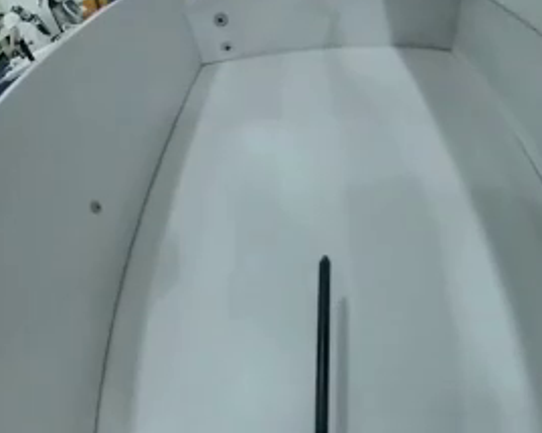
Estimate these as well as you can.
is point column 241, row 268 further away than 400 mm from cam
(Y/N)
N
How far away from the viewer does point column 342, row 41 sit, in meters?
I'd say 0.345 m.
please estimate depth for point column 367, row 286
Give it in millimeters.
Roughly 161 mm from the viewpoint.
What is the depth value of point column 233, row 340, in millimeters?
It's roughly 156 mm from the lens.
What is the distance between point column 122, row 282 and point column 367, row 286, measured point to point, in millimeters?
Estimated: 161 mm.
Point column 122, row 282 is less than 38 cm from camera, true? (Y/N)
Y
